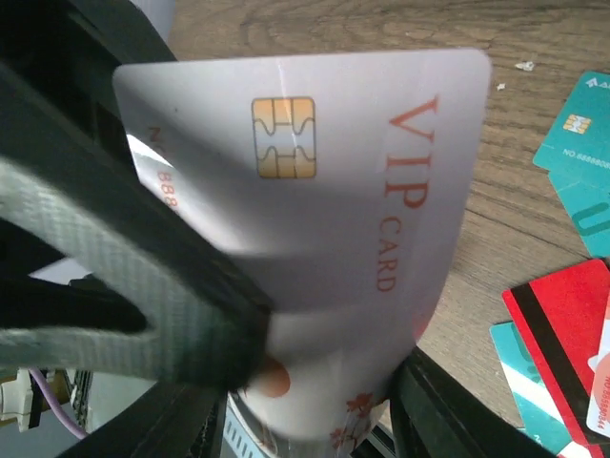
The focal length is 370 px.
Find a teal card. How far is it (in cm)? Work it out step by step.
Pixel: (543, 424)
Edges: (513, 395), (542, 381)
Span in pixels = √((542 − 513)² + (395 − 381)²) = 32 px
Actual span ≈ 1.9 cm
Distance = focal length × actual span / span in pixels = 370 × 1.9 / 32 = 22.0 cm
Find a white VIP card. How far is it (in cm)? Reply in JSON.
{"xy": [325, 166], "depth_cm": 5.7}
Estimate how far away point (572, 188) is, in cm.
20.5
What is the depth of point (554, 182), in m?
0.211
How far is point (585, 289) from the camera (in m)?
0.197
